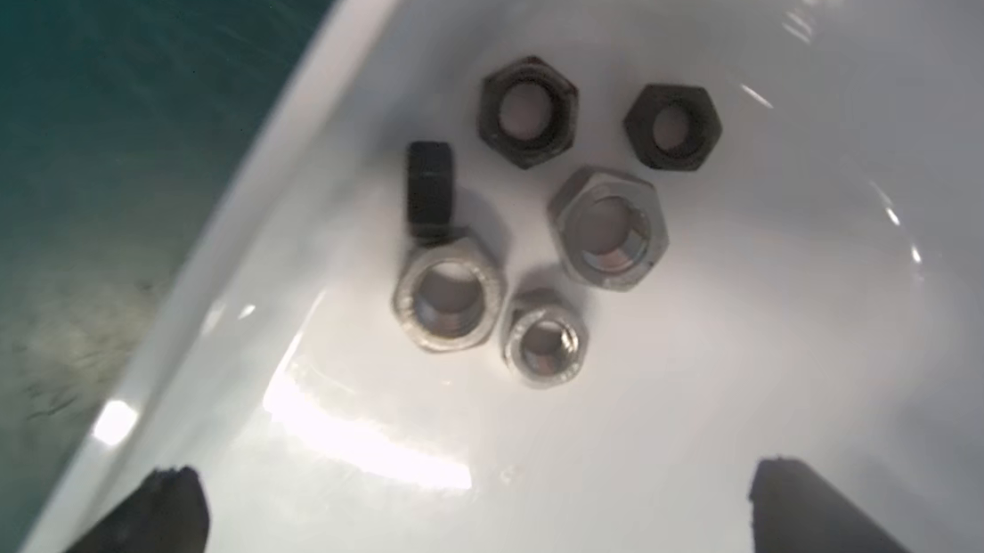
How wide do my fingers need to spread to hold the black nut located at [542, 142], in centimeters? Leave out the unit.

2.2

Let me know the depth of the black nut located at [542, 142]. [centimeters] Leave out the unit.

13.2

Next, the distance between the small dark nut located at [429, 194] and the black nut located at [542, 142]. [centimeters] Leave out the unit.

2.7

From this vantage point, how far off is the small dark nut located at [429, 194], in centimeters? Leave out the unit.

13.1

